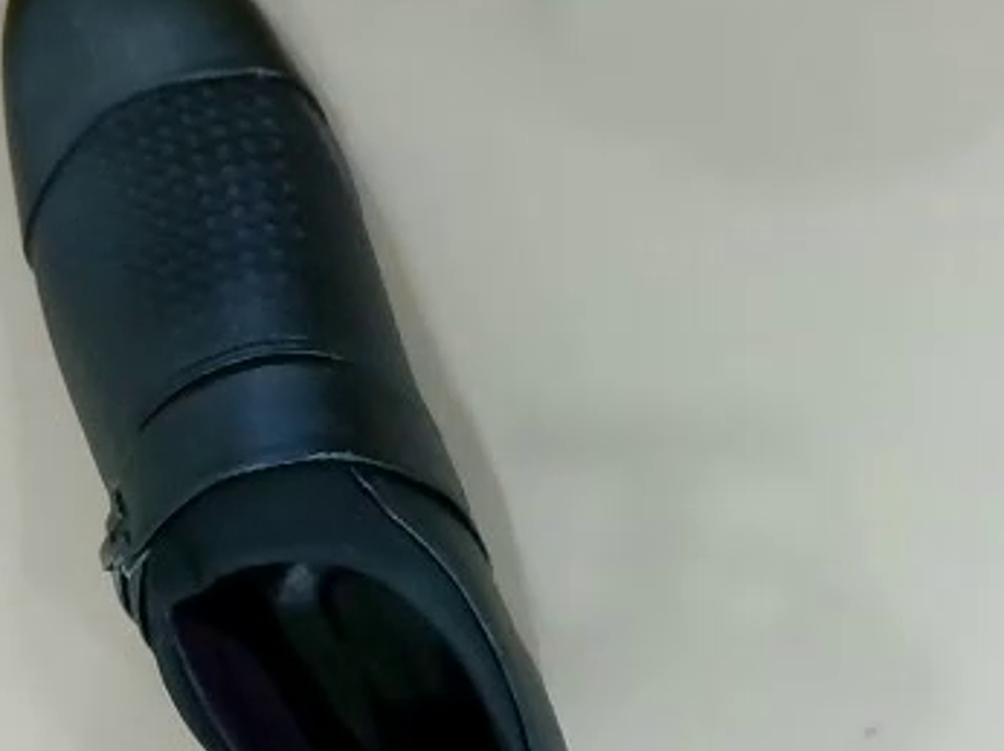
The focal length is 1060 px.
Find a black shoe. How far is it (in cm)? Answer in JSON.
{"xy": [297, 561], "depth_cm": 18.6}
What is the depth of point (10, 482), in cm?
28.2
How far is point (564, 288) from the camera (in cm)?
27.7
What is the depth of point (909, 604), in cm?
30.6
